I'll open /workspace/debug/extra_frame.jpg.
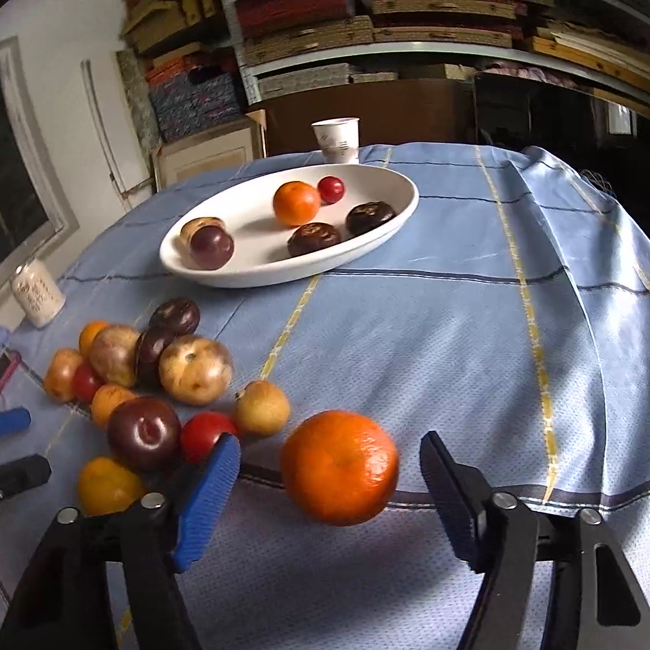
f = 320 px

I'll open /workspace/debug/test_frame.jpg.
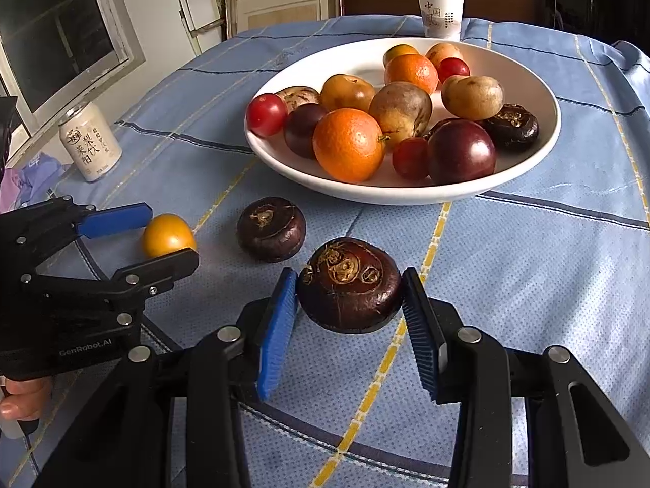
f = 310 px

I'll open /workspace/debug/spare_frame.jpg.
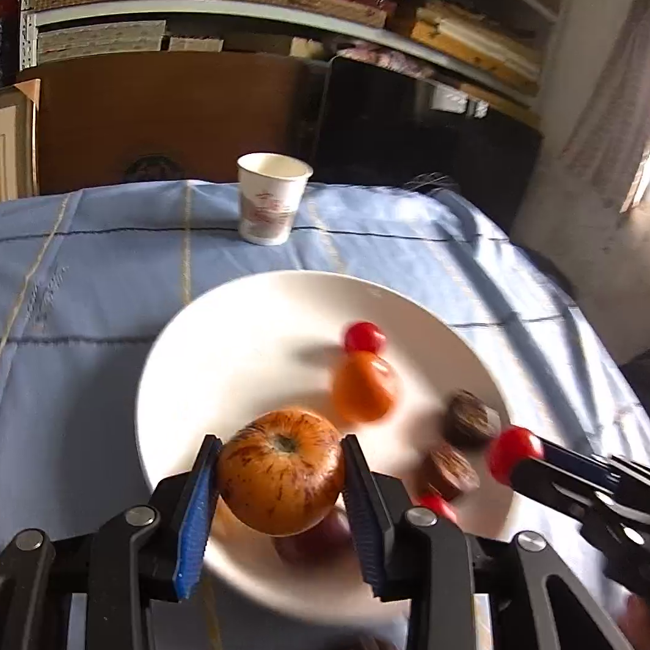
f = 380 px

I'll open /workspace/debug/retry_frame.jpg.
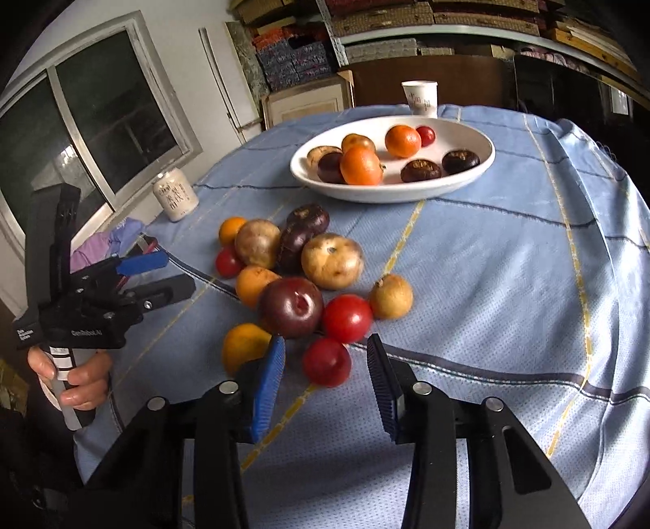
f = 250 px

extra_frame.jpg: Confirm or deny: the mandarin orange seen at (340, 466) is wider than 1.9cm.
yes

